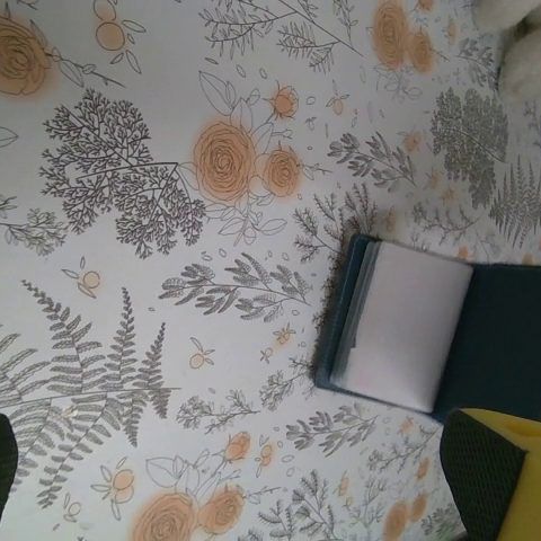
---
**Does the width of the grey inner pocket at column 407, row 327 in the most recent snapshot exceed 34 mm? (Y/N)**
Y.

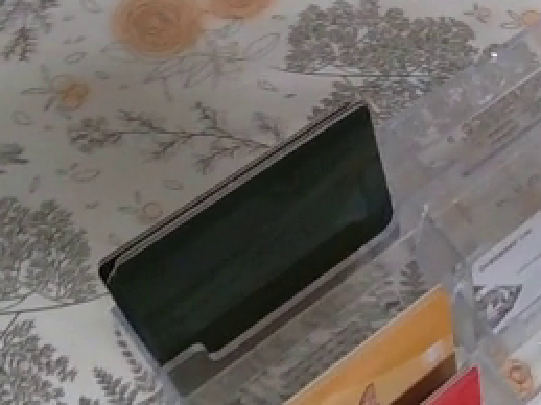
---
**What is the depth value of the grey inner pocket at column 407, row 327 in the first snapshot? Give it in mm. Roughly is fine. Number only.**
270

